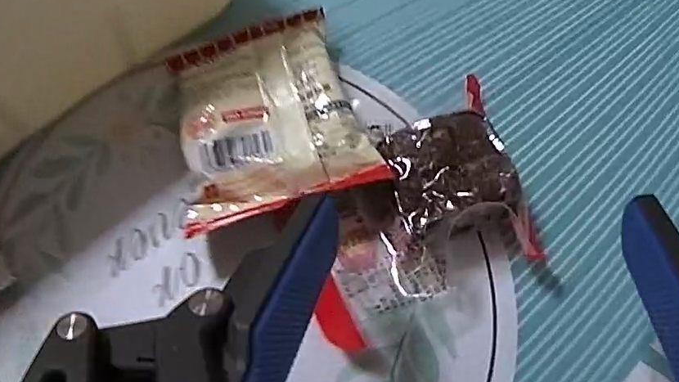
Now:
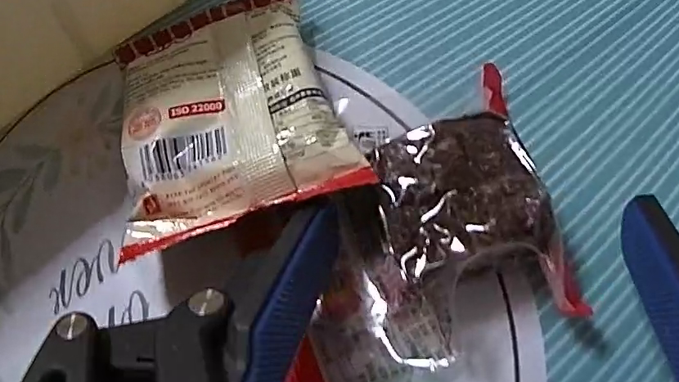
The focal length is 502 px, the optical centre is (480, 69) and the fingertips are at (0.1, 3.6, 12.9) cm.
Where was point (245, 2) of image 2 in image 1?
[280, 24]
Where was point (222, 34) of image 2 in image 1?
[262, 51]
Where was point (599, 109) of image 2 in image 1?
[559, 109]
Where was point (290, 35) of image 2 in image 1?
[320, 54]
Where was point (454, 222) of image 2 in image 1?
[448, 190]
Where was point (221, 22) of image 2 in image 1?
[260, 40]
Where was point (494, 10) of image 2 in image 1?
[476, 29]
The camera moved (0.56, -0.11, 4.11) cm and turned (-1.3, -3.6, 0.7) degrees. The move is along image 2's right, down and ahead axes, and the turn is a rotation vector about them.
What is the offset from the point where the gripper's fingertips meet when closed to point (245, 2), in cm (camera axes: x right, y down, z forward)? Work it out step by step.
Match in image 1: (280, 24)
Lens distortion: noticeable, but triangulation still works here
Without the rotation = (280, 24) rotated by (1.3, 3.6, -0.7) degrees = (315, 16)
Parallax in x = 315 - 245 = 70 px
Pixels from centre = 315 - 480 = -165 px
Depth = (focal length * move right - pixels from centre * move ahead) / parallax = (502 * 0.56 - (-165) * 4.11) / 70 = (281.12 - (-678.15)) / 70 = 959.27 / 70 = 13.7 cm
Right of the camera: about -7.0 cm
Down from the camera: about -2.0 cm
From the fingertips = (right, down, depth) - fingertips = (-7.0, -2.0, 13.7) - (0.1, 3.6, 12.9) = (-7.1, -5.6, 0.8) cm
Would the fingertips close on that exact spot? no
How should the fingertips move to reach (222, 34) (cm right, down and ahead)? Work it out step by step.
Match in image 1: (262, 51)
Lens distortion: noticeable, but triangulation still works here
Without the rotation = (262, 51) rotated by (1.3, 3.6, -0.7) degrees = (298, 43)
Parallax in x = 298 - 222 = 76 px
Pixels from centre = 298 - 480 = -182 px
Depth = (focal length * move right - pixels from centre * move ahead) / parallax = (502 * 0.56 - (-182) * 4.11) / 76 = (281.12 - (-748.02)) / 76 = 1029.14 / 76 = 13.5 cm
Right of the camera: about -7.6 cm
Down from the camera: about -1.1 cm
From the fingertips = (right, down, depth) - fingertips = (-7.6, -1.1, 13.5) - (0.1, 3.6, 12.9) = (-7.7, -4.7, 0.6) cm
Would the fingertips close on that exact spot? no
